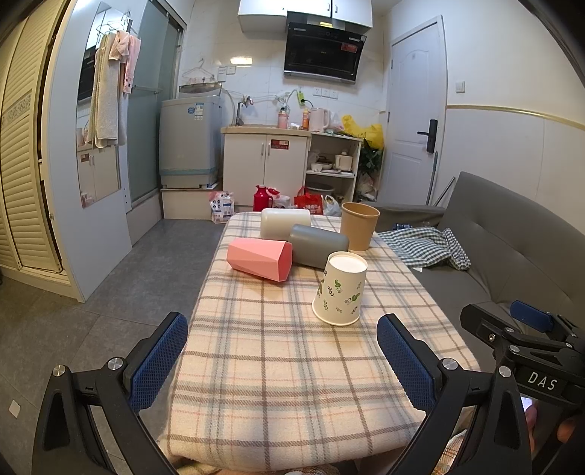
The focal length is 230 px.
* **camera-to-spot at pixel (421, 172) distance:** 1.517 m
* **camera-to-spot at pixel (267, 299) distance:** 0.332 m
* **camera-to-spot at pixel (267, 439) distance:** 0.145 m
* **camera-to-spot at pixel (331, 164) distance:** 2.179 m
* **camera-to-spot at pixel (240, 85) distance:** 1.914 m
